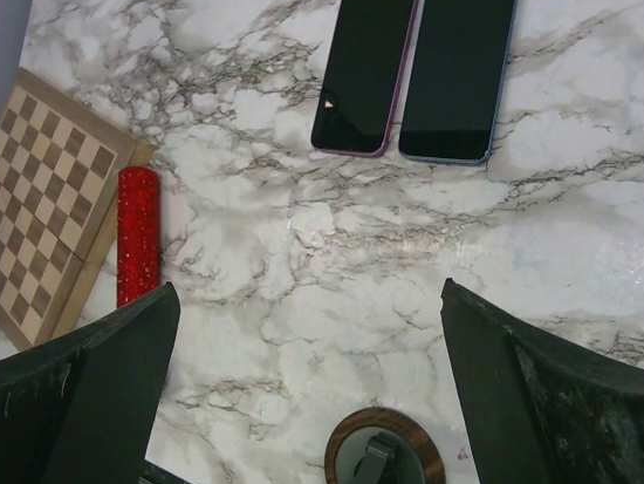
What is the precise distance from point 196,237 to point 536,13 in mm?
352

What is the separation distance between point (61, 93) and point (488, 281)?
54.4 cm

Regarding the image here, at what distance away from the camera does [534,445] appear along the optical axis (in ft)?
0.274

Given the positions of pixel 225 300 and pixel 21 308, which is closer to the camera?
pixel 225 300

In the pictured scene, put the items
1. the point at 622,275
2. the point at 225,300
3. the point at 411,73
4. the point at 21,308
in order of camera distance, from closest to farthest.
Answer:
1. the point at 622,275
2. the point at 411,73
3. the point at 225,300
4. the point at 21,308

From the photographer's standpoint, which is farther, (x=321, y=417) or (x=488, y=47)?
(x=321, y=417)

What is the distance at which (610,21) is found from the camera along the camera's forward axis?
0.306m

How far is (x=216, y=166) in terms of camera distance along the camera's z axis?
45.9 cm

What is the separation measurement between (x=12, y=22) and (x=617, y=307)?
2.786ft

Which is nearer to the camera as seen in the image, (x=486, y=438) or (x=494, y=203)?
(x=486, y=438)

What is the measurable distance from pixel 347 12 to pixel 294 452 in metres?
0.378

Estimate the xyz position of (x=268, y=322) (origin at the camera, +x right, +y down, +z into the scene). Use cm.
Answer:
(-4.7, 7.1, 40.9)

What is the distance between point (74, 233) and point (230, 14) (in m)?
0.294

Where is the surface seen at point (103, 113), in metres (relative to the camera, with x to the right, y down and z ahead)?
(-0.266, -0.157, 0.556)

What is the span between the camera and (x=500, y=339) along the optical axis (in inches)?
3.88

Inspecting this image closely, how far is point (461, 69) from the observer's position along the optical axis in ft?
1.121

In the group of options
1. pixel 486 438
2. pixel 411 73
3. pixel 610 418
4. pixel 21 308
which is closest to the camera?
pixel 610 418

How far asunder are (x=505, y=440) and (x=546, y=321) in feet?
0.771

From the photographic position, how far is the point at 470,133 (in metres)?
0.334

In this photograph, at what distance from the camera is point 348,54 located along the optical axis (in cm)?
39.1

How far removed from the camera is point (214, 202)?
1.491ft

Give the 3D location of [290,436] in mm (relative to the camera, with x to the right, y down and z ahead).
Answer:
(-26, 162, 385)

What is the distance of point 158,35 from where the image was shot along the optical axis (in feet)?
1.724
